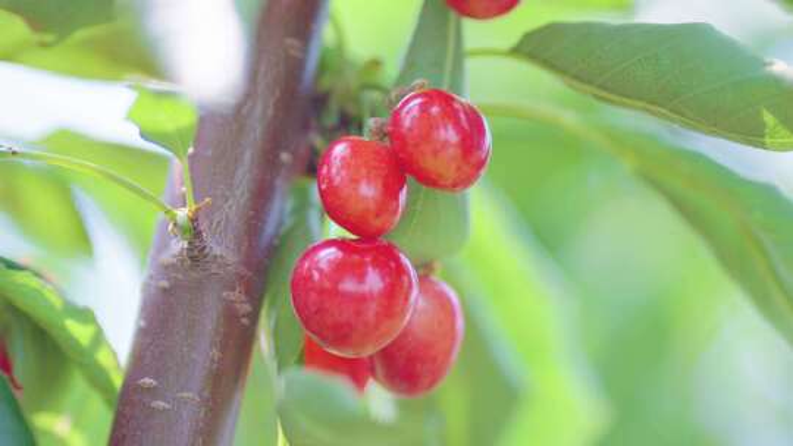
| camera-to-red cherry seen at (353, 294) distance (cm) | 33.1 |
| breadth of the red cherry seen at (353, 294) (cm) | 2.2 |
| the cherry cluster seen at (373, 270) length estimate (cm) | 5.5 |
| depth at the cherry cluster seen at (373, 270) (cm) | 33.3 |
